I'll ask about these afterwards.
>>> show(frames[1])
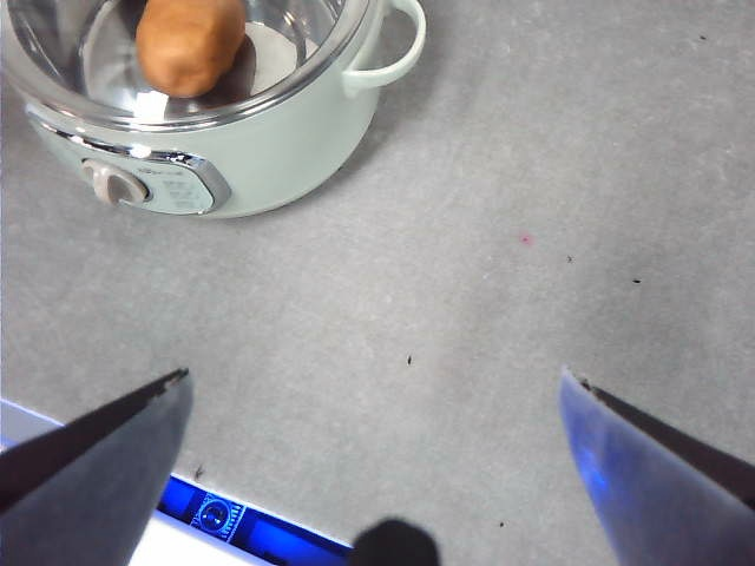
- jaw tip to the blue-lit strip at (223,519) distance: 82 mm
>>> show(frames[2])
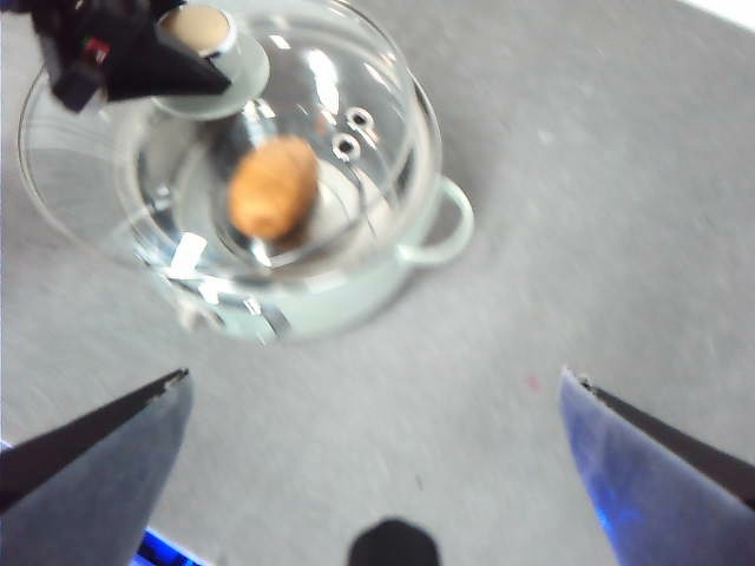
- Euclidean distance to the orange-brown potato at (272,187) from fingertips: 305 mm
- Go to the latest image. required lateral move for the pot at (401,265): Right
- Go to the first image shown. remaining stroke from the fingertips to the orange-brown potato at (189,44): 259 mm
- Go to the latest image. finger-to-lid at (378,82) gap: 349 mm
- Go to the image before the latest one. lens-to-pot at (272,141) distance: 318 mm
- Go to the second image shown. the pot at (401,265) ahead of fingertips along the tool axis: 273 mm
